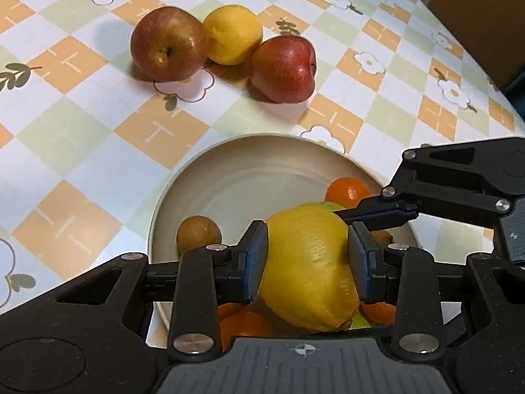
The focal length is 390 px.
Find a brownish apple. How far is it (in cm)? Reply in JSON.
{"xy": [169, 42], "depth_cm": 27.8}
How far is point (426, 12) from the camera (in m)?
0.665
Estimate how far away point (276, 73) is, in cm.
31.6
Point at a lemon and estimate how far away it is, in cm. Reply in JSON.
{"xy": [235, 30], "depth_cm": 32.1}
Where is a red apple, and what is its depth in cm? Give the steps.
Location: (283, 62)
Endpoints: (283, 35), (283, 102)
Span in the image = 102 − 35 = 67 px
Real span ≈ 5.8 cm
Distance = focal length × real span / span in the image = 390 × 5.8 / 67 = 33.8 cm
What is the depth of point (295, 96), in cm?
33.1
